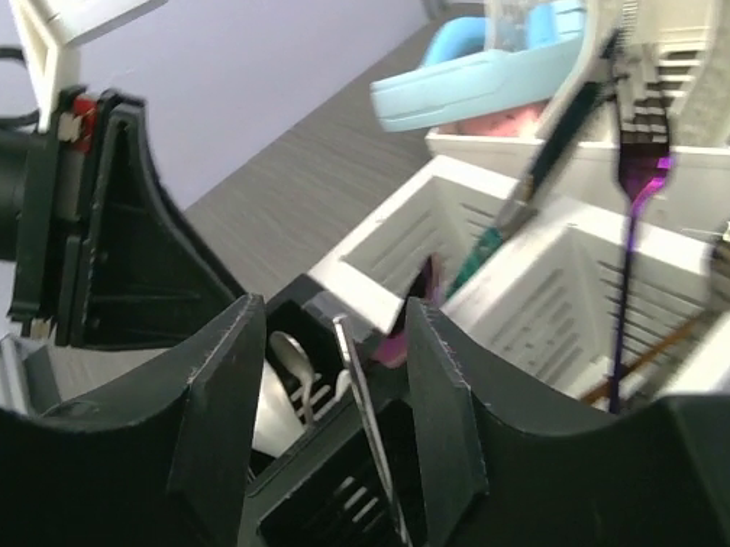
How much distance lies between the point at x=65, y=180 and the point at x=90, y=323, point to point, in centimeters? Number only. 6.1
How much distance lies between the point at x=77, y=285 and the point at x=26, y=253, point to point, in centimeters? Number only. 2.2
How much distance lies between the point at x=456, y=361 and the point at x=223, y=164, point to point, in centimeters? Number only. 66.5
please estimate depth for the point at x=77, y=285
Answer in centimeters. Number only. 22.0
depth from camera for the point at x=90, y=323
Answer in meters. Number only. 0.232
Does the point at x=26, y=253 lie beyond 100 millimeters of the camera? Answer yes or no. yes
